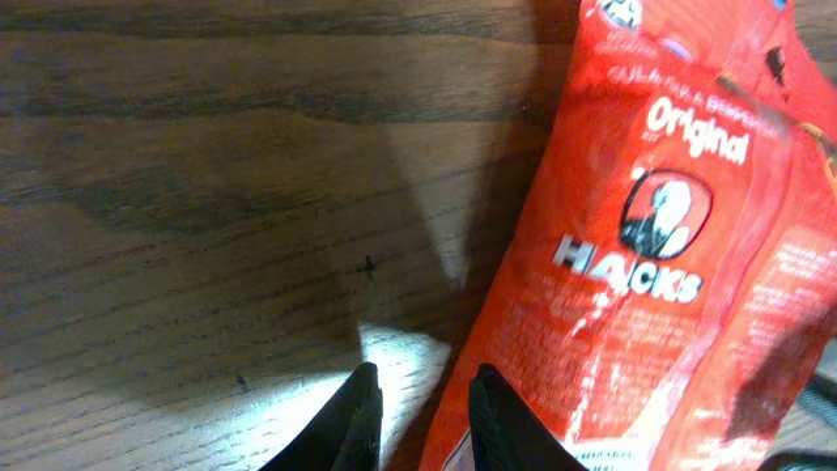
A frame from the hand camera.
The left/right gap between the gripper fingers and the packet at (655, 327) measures 0.051 metres right.
